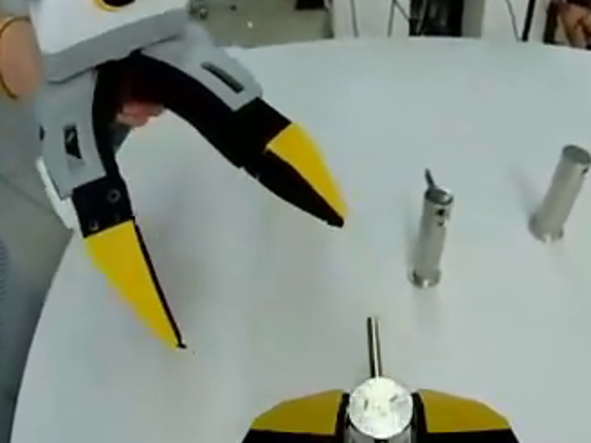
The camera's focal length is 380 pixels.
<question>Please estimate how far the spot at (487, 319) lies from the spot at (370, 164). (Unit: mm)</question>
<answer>147mm</answer>
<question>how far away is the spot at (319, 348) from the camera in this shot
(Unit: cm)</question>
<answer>18.6cm</answer>
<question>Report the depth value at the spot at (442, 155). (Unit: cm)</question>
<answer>28.1cm</answer>
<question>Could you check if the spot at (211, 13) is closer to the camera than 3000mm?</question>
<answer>No</answer>
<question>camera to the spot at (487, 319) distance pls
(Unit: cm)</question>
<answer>18.0cm</answer>
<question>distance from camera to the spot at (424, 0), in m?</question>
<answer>1.967m</answer>
